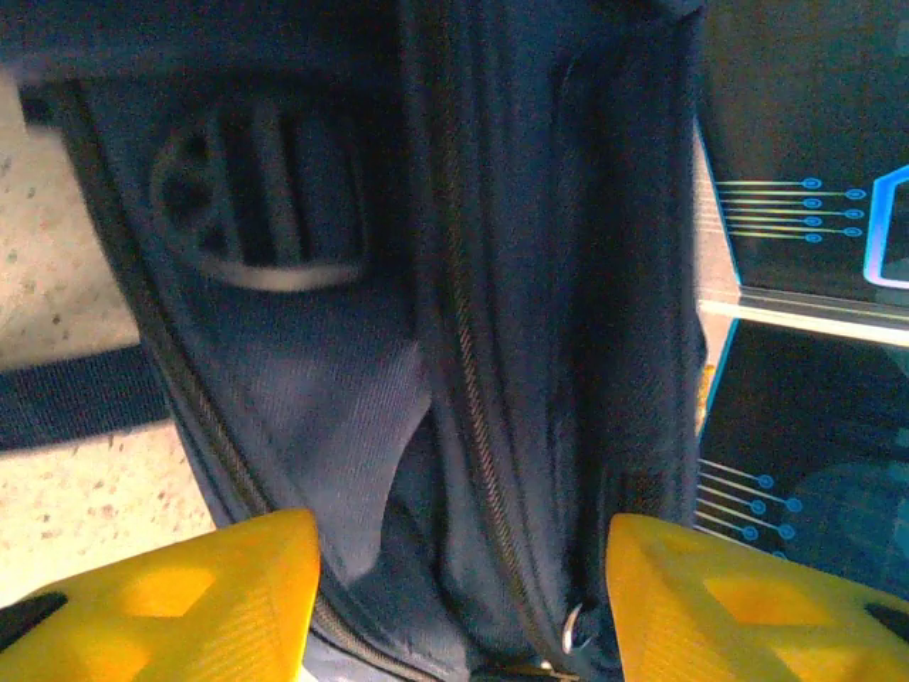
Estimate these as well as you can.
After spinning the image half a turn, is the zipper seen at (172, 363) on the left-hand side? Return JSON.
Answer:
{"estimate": "no"}
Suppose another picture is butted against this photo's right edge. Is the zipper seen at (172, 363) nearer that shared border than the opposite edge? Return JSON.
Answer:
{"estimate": "no"}
